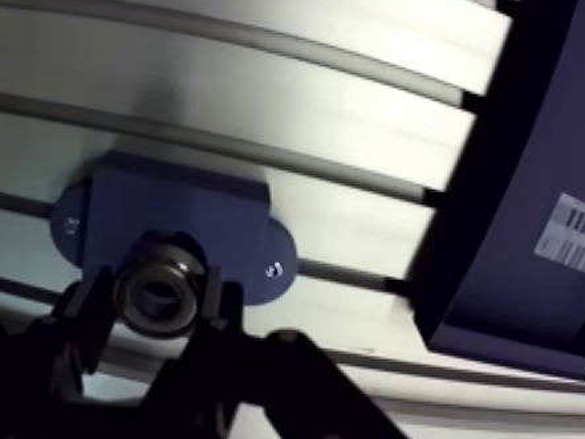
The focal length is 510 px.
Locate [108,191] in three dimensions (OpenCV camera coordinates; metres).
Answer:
(-0.075, -0.012, 0.199)

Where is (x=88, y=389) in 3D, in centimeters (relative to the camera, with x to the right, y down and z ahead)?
(-11.2, 9.4, 25.4)

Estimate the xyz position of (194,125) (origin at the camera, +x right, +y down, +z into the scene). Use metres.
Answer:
(-0.042, -0.041, 0.216)

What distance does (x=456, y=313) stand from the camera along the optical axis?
258mm

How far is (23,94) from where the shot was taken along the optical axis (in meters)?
0.20

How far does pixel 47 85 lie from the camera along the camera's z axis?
202 millimetres

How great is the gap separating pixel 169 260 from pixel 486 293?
0.563 ft

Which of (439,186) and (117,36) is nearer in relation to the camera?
(117,36)

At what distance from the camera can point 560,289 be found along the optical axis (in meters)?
0.26

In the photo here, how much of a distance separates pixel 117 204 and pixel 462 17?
17.1 centimetres

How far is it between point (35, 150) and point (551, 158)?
249 mm

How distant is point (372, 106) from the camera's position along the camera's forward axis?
220 millimetres

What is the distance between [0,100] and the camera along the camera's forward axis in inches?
8.23

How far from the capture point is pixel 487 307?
0.26 m

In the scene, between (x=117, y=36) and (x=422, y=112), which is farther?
(x=422, y=112)

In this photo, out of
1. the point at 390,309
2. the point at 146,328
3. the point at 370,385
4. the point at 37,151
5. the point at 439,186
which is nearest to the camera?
the point at 146,328

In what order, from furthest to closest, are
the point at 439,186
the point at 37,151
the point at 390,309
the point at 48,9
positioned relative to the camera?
the point at 390,309 → the point at 439,186 → the point at 37,151 → the point at 48,9

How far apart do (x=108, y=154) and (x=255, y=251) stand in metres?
0.08

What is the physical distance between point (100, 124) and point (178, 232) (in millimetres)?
65

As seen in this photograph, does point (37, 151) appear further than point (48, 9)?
Yes

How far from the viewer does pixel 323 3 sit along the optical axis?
0.20 metres

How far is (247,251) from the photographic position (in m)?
0.21

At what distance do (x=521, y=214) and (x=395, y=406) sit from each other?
5.31 inches
